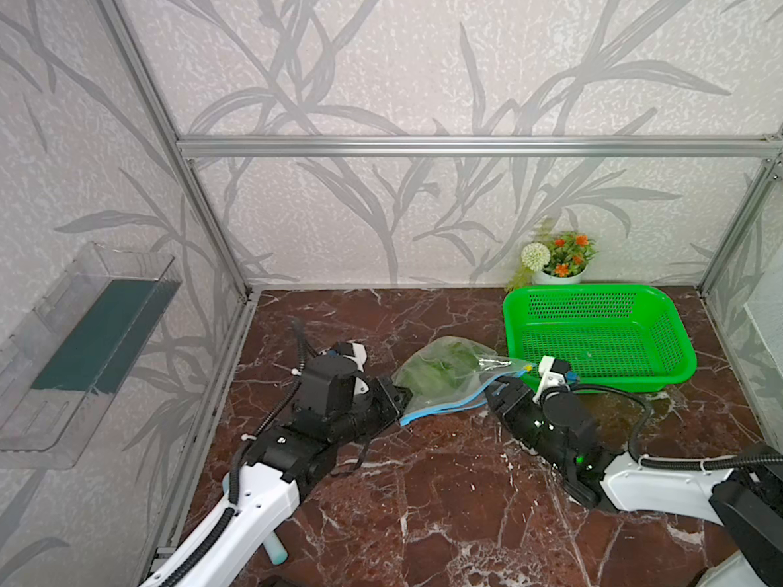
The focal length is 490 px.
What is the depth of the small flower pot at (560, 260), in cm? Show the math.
Opposite edges: (553, 235), (568, 285)
Real span: about 11.8 cm
Span in the image = sqrt((568 - 553)^2 + (285 - 235)^2) = 52 px
Distance from the camera = focal length * real span / span in the image = 490 * 11.8 / 52 = 111.2 cm
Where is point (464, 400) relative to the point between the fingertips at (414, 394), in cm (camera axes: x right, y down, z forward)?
8.1, 1.1, 1.0
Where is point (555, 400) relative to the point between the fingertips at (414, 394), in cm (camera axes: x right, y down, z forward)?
20.5, -0.6, -10.7
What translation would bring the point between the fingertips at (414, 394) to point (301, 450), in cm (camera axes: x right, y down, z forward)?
-10.9, 3.2, -23.3
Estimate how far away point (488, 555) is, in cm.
82.7
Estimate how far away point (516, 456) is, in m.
0.945
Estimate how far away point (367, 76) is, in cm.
87.8
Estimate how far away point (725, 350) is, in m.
1.136
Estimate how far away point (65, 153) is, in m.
0.719
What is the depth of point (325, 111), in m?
0.923
